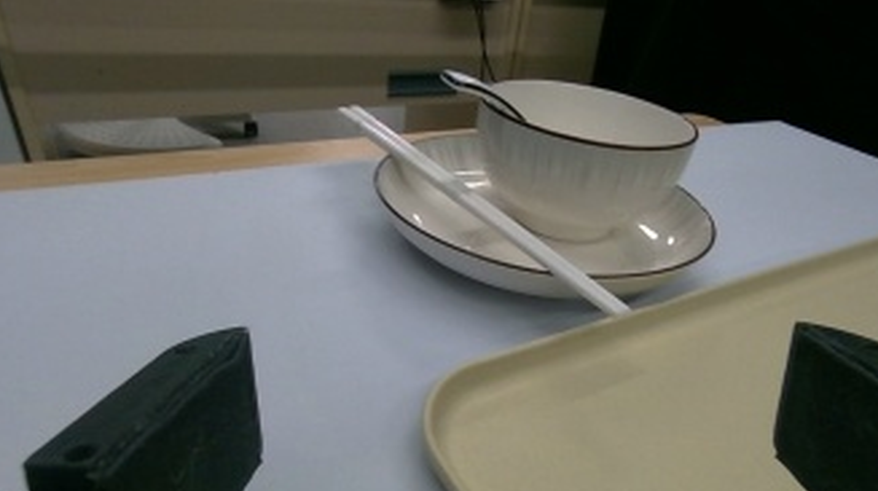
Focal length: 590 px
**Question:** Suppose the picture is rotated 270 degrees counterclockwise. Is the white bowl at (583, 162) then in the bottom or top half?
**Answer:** bottom

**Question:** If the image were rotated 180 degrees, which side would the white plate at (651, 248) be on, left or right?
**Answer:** left

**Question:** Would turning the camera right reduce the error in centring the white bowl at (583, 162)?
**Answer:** yes

